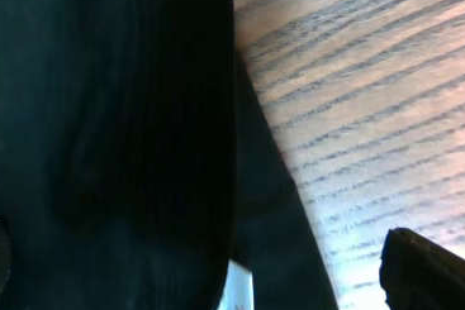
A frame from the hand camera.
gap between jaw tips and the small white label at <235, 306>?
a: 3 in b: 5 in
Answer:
a
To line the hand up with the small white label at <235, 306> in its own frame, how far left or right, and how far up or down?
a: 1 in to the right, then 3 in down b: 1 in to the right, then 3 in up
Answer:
a
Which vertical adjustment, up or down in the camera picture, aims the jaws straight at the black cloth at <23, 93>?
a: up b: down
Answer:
a
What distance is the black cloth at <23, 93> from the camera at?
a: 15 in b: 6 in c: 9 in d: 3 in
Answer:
b
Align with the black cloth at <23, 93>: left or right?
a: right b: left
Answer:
b
